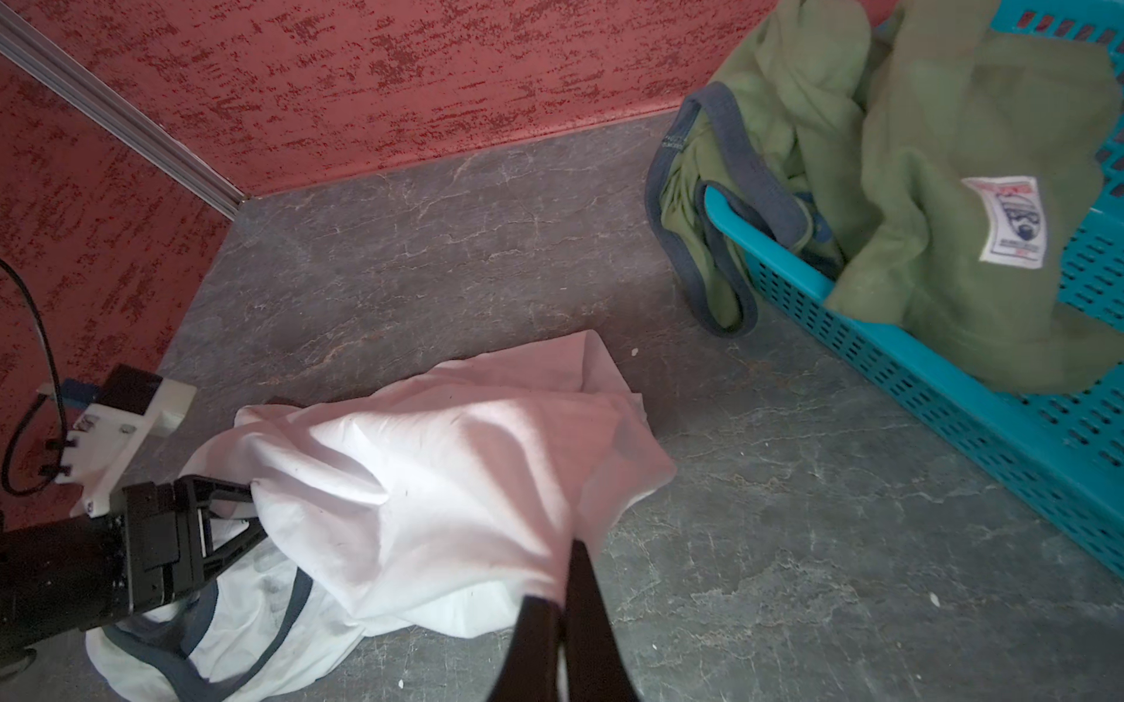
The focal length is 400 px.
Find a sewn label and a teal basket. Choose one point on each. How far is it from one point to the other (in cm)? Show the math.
Sewn label: at (1013, 203), depth ≈ 16.8 cm
Teal basket: at (985, 420), depth ≈ 17.4 cm
Gap across the image ≈ 8.8 cm
Depth gap = 17.4 - 16.8 = 0.6 cm
Distance = √(gap across the image² + depth gap²) = √(8.8² + 0.6²) = 8.8 cm
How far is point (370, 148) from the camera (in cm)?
57.8
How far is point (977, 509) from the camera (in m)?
0.240
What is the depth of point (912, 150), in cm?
16.1
